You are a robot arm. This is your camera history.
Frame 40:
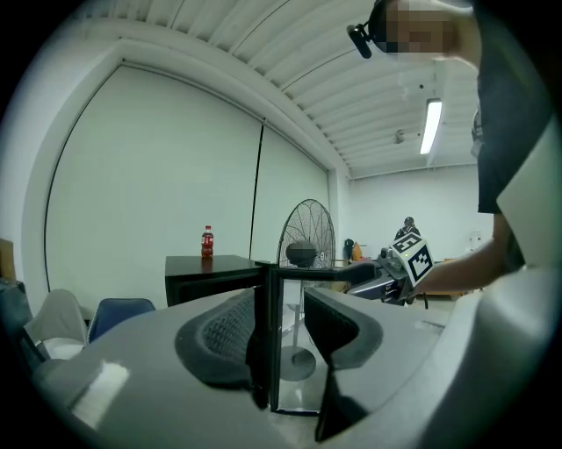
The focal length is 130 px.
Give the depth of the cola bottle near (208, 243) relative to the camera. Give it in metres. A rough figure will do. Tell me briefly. Approximately 0.6 metres.
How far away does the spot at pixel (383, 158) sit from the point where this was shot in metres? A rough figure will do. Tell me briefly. Roughly 2.4 metres.
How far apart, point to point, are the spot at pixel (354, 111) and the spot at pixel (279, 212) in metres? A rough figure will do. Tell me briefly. Around 1.8 metres.
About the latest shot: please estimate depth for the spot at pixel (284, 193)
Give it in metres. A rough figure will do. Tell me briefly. I'd estimate 1.6 metres.
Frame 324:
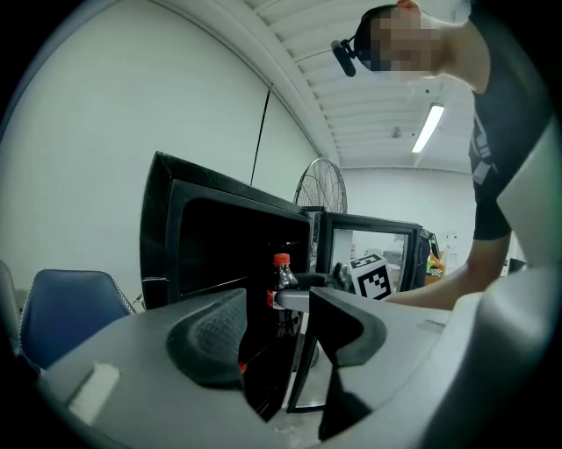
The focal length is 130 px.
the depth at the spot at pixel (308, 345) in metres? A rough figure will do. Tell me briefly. The depth is 0.3 metres.
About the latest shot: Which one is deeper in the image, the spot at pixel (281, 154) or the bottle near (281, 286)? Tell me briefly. That's the spot at pixel (281, 154).
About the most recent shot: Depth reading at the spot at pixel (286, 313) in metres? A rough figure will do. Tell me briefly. Its depth is about 0.2 metres.
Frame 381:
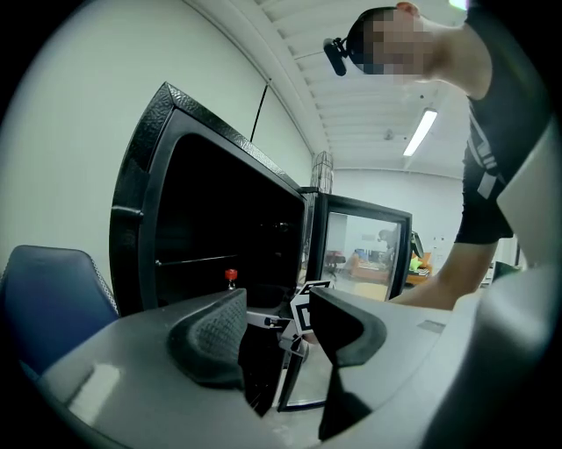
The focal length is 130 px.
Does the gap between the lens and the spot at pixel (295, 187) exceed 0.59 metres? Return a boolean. false
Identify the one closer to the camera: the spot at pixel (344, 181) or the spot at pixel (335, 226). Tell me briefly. The spot at pixel (335, 226), it seems.
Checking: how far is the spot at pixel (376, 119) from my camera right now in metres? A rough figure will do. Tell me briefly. It's 1.6 metres away.
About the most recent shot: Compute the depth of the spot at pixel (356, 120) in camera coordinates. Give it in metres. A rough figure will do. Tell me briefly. That's 1.8 metres.
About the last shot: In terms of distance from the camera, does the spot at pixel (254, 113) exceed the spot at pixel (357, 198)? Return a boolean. false
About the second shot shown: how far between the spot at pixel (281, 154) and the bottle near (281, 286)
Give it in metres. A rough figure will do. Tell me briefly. Looks like 1.5 metres.
